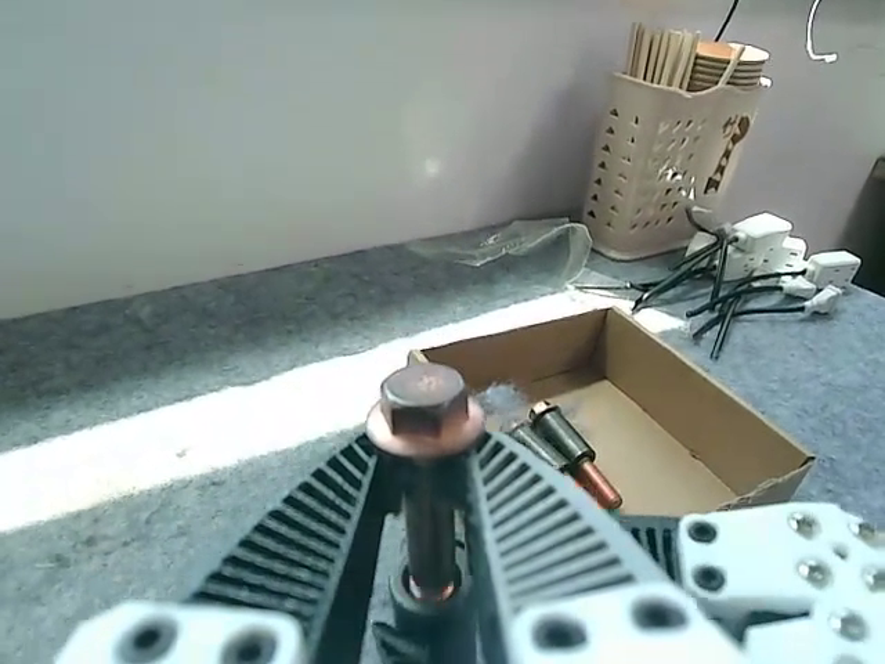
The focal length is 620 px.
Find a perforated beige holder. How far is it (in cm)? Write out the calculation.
Pixel: (668, 141)
Edges: (654, 254), (687, 91)
Span in pixels = sqrt((687 - 654)**2 + (254 - 91)**2) = 166 px
Real span ~ 15.3 cm
Distance from the camera = focal length * real span / span in pixels = 620 * 15.3 / 166 = 57.1 cm
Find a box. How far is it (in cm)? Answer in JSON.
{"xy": [683, 448], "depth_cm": 37.2}
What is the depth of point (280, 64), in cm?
43.5
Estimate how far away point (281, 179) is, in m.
0.477
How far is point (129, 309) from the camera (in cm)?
44.4
